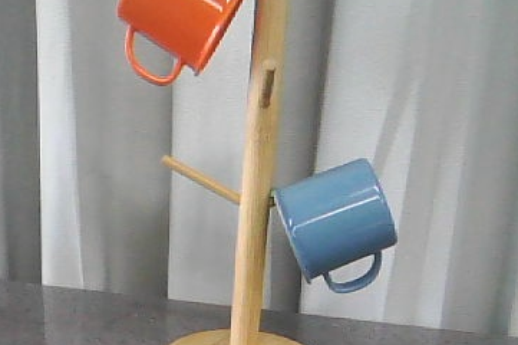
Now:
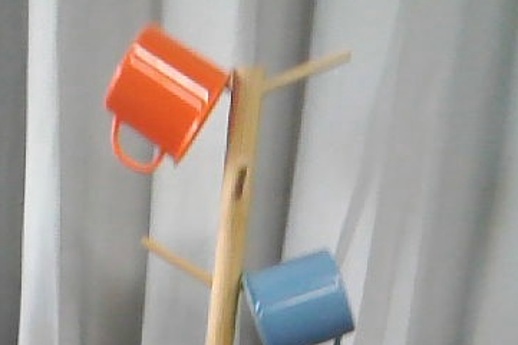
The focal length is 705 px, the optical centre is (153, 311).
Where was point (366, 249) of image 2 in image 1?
[406, 151]
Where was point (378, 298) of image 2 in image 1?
[419, 204]
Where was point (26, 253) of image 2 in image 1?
[44, 180]
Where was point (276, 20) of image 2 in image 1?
out of view
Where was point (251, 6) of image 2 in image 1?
out of view
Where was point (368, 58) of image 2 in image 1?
out of view
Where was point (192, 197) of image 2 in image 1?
[216, 107]
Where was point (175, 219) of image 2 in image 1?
[198, 132]
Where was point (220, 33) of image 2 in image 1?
out of view
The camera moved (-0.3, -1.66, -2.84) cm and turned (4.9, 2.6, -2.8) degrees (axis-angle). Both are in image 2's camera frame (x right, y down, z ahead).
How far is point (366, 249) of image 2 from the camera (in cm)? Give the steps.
Match in image 1: (406, 151)
Lens distortion: small
Without the rotation = (406, 151) rotated by (-4.9, -2.6, 2.8) degrees = (373, 227)
Disparity in y = 227 − 249 = -22 px
Pixels from centre = 227 − 311 = -84 px
Depth = (focal length × move down − pixels from centre × move ahead) ÷ disparity = (705 × (-1.66) − (-84) × (-2.84)) ÷ (-22) = (-1170.3 − 238.56) ÷ (-22) = -1408.86 ÷ (-22) = 64.0 cm
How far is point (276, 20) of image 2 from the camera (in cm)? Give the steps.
Match in image 1: out of view, so can't triangulate
Estimated depth ≈ 62.5 cm
